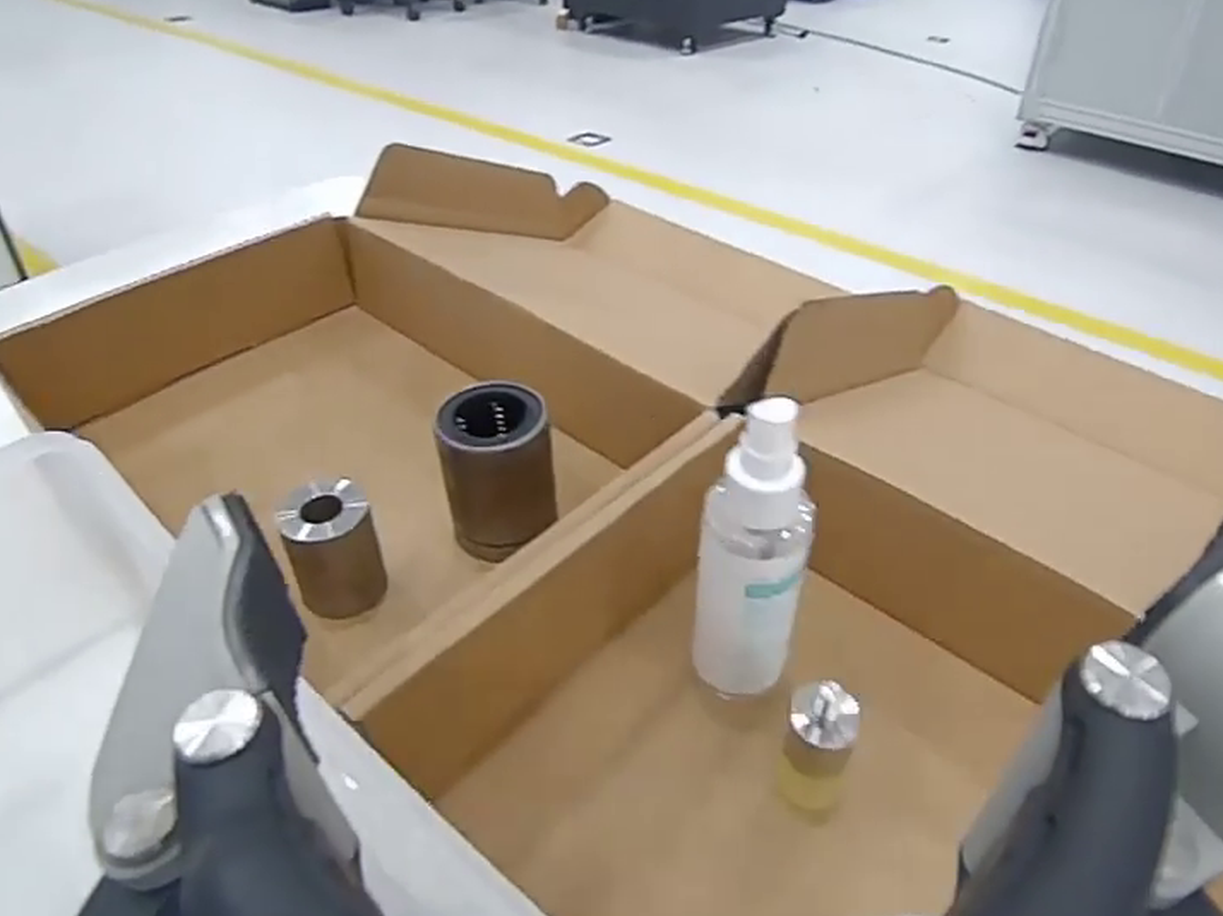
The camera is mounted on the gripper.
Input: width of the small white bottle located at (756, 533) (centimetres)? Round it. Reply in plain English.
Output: The small white bottle located at (756, 533) is roughly 4cm across.
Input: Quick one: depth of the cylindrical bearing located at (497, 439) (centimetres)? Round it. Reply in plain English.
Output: Looking through the camera, the cylindrical bearing located at (497, 439) is about 36cm away.
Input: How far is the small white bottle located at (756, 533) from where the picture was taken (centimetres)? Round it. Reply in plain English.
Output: The small white bottle located at (756, 533) lies at roughly 29cm from the camera.
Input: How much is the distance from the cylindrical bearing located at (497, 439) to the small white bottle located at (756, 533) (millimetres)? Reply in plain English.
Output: The estimated distance from the small white bottle located at (756, 533) to the cylindrical bearing located at (497, 439) is 135mm.
